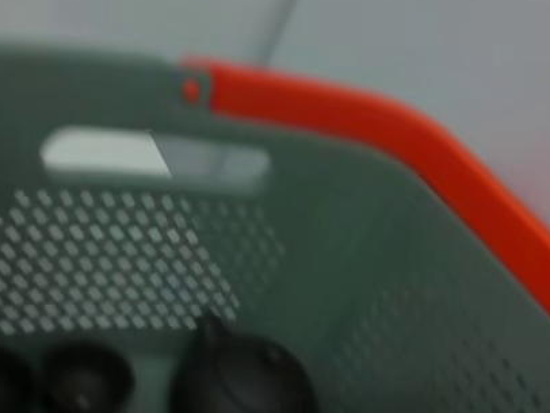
Is distance camera to point <379, 180> smaller than 10 inches? (Y/N)
N
Let me check the distance from point <258, 298> to the teapot at <239, 405>. A rough figure will do.
Approximately 3 inches
Let me know how far beyond point <493, 409> point <258, 298> sits along the viewing direction. A rough figure will do.
Approximately 4 inches
Point <137, 127> vs point <373, 224>: is the first one nearer the camera? (Y/N)
Y
How far back from the lens is the teapot at <239, 405>? A rough figure will do.
Approximately 16 inches
From point <493, 409>, how far is point <137, 127>? A rough figure will do.
Approximately 8 inches
Find the depth of point <57, 279>. A rough figure will do.
Approximately 16 inches
How far is point <373, 224> from point <379, 180>? A rough figure will do.
Approximately 1 inch
